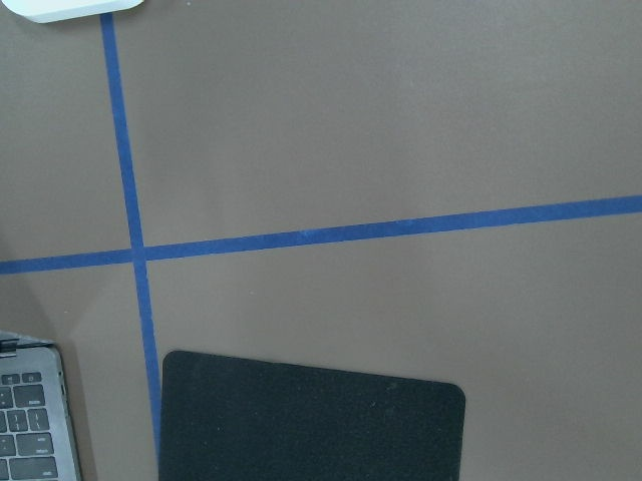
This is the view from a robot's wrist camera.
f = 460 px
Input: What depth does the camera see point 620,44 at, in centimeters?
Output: Maybe 26.5 cm.
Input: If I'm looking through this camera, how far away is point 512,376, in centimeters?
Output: 28.9 cm or so.
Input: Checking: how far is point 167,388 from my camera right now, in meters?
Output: It's 0.334 m away.
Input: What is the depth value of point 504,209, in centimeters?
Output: Point 504,209 sits about 28.3 cm away.
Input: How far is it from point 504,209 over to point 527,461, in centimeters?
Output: It's about 15.9 cm.
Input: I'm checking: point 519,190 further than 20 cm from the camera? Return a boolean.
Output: True
